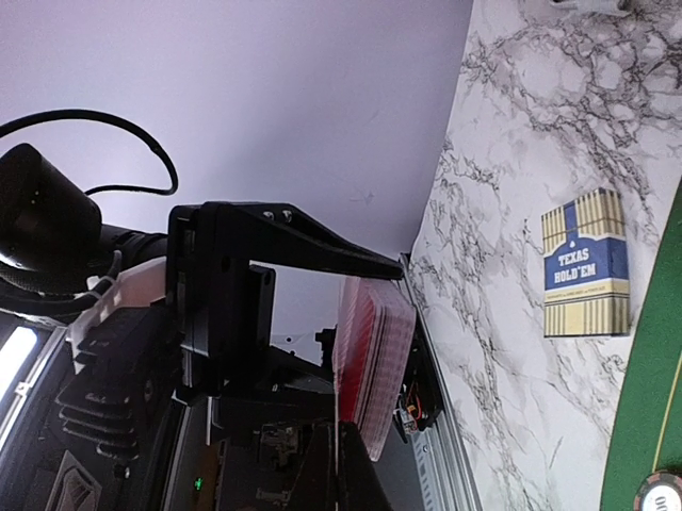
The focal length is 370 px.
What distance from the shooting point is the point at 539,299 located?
0.26m

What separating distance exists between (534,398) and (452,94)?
437mm

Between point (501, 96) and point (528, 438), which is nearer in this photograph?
point (528, 438)

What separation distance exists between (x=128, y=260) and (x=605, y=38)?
342 millimetres

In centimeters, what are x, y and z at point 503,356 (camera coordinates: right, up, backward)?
(15.6, -9.4, -30.1)

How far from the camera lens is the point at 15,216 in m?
0.12

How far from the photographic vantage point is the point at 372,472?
68 mm

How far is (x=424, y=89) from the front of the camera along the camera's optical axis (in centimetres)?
49.8

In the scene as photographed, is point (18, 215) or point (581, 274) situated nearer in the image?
point (18, 215)

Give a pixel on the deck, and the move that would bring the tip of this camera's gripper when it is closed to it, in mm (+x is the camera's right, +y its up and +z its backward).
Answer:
(375, 351), offset (13, 20, -22)

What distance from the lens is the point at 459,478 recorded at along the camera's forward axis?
327 mm

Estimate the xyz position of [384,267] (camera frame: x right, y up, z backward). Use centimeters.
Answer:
(2.1, -0.6, -15.1)

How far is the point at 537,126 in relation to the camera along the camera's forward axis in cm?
27.7

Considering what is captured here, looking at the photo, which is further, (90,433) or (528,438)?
(528,438)

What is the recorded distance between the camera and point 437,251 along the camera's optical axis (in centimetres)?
49.1

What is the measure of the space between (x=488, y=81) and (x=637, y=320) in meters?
0.32

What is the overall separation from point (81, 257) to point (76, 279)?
0.55 inches

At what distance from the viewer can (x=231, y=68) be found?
47.5cm
